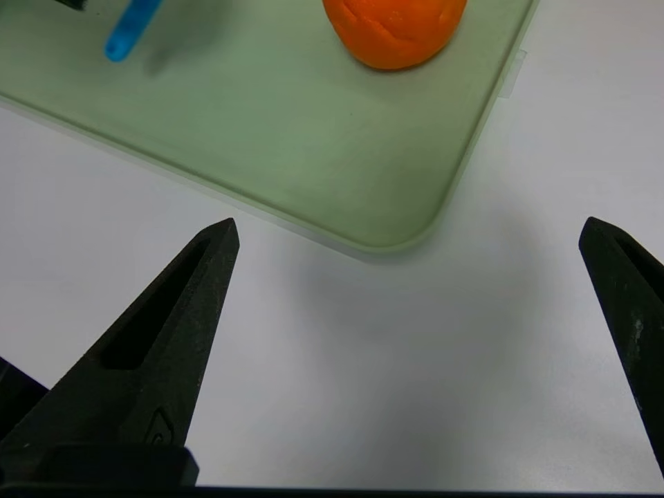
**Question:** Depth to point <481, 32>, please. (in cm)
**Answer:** 24.6 cm.

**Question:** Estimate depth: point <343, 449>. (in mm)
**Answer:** 215 mm.

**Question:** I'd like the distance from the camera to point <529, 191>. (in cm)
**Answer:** 22.0 cm.

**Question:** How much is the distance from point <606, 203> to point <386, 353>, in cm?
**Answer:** 13.0 cm.

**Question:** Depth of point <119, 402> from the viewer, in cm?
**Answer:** 7.1 cm.

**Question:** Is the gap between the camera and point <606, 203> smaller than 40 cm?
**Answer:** Yes.

